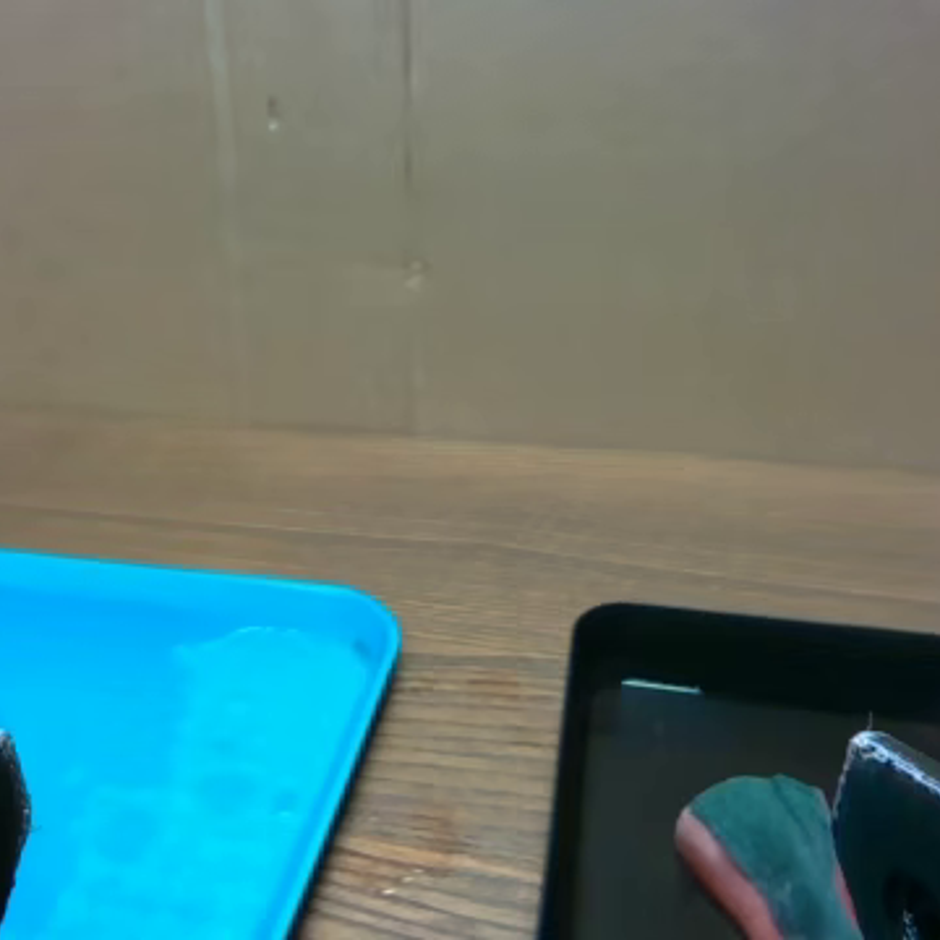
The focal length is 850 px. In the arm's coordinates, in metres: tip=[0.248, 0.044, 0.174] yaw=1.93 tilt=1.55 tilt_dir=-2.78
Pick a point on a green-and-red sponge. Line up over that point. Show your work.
Green-and-red sponge: at (774, 849)
Where the gripper would land: below the picture
Error right in the picture: about 0.108 m
Error up in the picture: about 0.119 m
Picture right, in the arm's axes = (cos(yaw), sin(yaw)) = (cos(1.93), sin(1.93)) = (-0.352, 0.936)
Picture up, in the arm's axes = (-sin(yaw), cos(yaw)) = (-0.936, -0.352)
Move = error right * picture right + error up * picture up = 0.108 * (-0.352, 0.936) + 0.119 * (-0.936, -0.352) = (-0.149, 0.059) m
Target = tip + move = (0.248, 0.044) + (-0.149, 0.059) = (0.099, 0.103) m
Length of the move = sqrt((-0.149)^2 + 0.059^2) = 0.160 m
Lined up already (within 0.02 m)? 0.160 >= 0.02, so no
